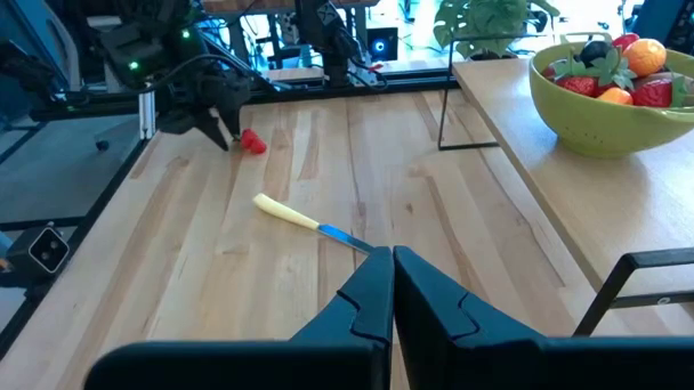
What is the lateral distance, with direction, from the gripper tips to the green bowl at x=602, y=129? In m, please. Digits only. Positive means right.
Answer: +0.176
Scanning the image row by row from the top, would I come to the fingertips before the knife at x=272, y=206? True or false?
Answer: False.
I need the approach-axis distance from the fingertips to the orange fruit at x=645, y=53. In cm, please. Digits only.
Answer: 21.8
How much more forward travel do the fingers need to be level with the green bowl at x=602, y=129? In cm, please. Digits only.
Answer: 19.5
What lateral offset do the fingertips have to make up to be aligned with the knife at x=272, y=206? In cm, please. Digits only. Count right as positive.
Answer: -13.7
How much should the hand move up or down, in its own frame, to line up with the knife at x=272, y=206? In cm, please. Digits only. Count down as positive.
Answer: +12.8
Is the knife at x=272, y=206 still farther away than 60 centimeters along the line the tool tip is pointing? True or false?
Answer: False.
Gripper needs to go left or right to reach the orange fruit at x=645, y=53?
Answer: right
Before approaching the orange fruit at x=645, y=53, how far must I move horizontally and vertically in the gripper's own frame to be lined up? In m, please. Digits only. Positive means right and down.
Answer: +0.212, -0.066
